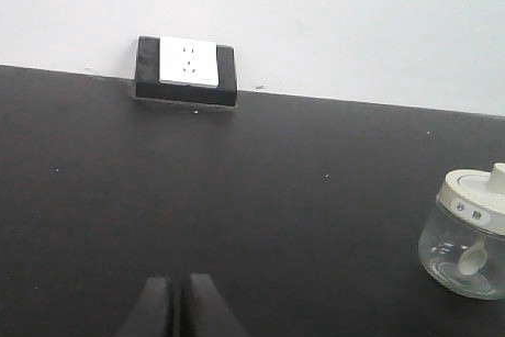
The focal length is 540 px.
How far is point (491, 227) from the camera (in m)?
0.392
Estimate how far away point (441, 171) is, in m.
0.676
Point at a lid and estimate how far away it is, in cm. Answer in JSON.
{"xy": [493, 200], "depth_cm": 40.0}
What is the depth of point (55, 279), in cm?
37.0
